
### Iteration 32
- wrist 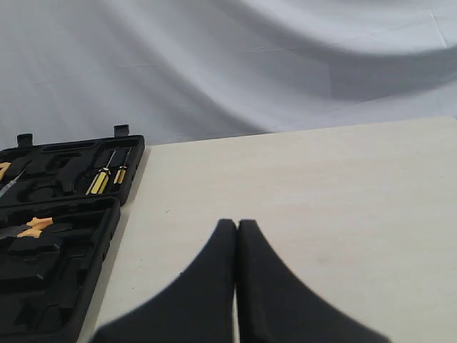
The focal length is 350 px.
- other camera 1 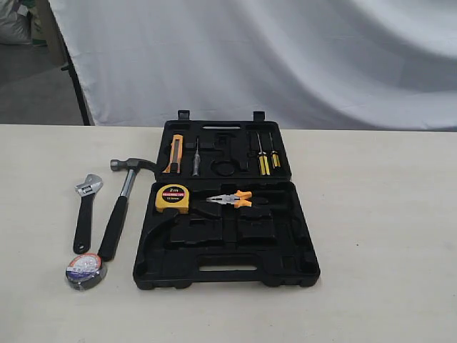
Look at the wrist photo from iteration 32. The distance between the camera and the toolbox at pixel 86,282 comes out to 35.6 cm.

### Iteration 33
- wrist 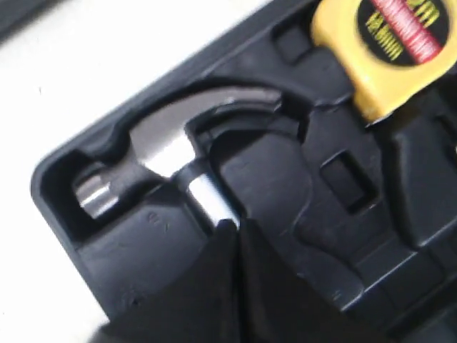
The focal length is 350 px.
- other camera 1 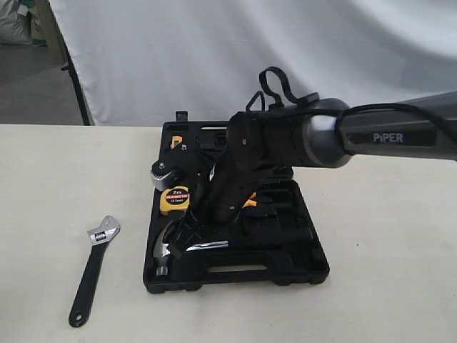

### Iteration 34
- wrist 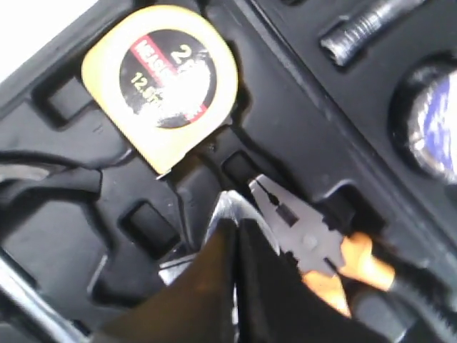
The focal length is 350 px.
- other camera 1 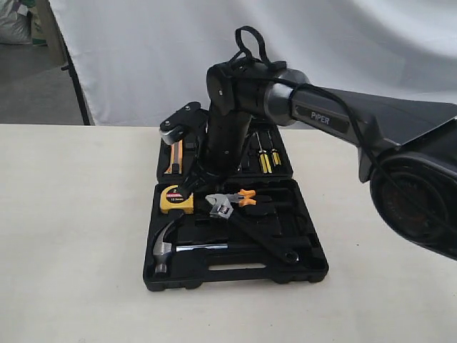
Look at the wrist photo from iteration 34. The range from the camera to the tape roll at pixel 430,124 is 15.7 cm.
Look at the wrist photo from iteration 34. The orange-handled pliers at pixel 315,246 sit 17.5 cm from the camera.
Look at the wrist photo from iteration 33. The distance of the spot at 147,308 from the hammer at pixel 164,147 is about 9.9 cm.
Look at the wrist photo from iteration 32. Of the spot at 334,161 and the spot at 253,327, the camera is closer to the spot at 253,327.
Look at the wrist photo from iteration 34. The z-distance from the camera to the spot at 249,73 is 15.7 cm.
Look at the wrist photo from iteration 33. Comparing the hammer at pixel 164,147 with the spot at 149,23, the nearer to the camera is the hammer at pixel 164,147.
